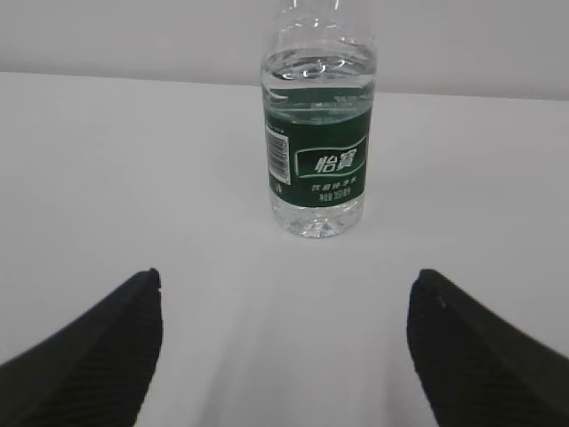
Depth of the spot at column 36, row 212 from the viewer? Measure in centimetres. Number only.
30.3

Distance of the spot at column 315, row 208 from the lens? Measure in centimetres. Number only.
25.0

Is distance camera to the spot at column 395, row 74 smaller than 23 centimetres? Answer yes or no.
No.

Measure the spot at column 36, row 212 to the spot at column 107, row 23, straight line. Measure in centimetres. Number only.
26.2

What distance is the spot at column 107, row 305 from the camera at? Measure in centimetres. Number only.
9.7

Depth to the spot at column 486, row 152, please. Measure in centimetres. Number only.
34.2

